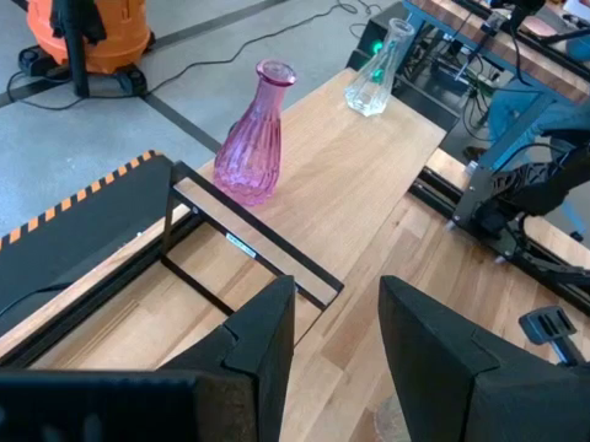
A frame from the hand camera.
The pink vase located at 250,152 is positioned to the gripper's left.
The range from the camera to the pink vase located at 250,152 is 389 mm.
